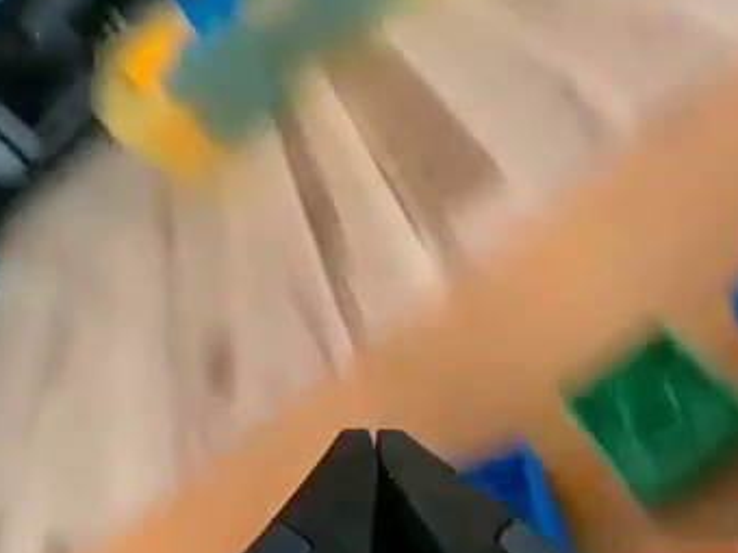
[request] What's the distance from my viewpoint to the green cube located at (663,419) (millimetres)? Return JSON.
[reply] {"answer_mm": 171}
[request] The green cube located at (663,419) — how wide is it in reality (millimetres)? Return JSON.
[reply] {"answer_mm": 32}
